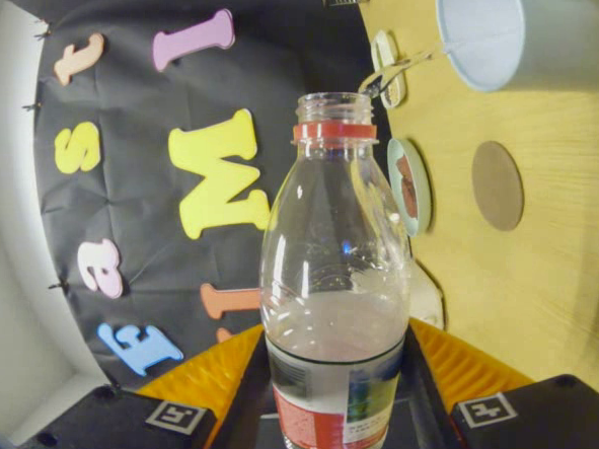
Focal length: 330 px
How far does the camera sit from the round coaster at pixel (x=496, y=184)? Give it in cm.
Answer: 32.9 centimeters
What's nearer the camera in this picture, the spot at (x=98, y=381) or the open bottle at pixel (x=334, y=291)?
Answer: the open bottle at pixel (x=334, y=291)
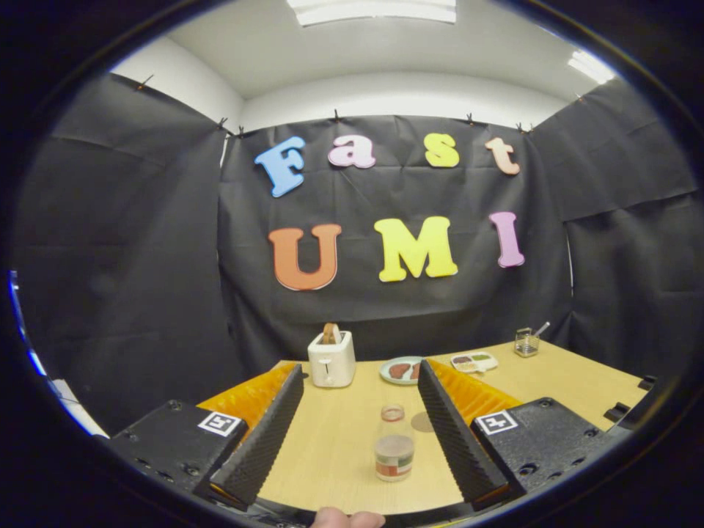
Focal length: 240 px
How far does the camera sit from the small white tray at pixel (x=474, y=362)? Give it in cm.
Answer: 69.9 centimeters
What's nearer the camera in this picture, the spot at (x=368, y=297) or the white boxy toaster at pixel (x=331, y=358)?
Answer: the white boxy toaster at pixel (x=331, y=358)
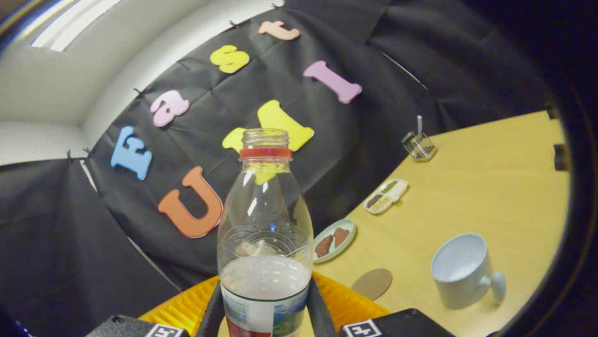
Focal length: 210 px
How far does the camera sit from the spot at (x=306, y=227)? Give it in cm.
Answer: 10.7 centimeters
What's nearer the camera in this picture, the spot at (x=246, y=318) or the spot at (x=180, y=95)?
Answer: the spot at (x=246, y=318)
